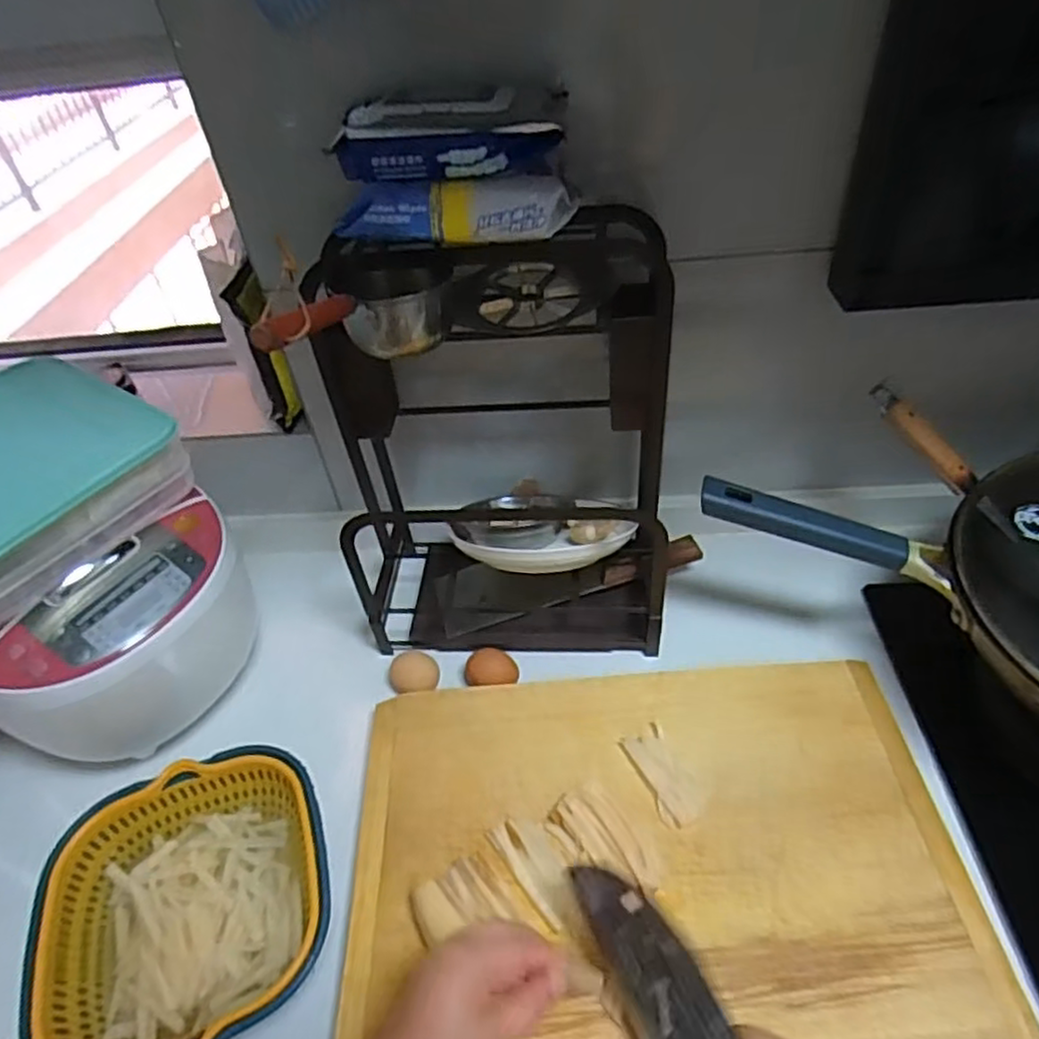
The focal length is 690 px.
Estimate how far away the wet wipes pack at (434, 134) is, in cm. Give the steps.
Opposite edges: (329, 148), (564, 134)
Physical span ≈ 17.1 cm
Span in pixels = √((564 - 329)² + (148 - 134)²) = 235 px
Depth = focal length × physical span / span in pixels = 690 × 17.1 / 235 = 50.2 cm
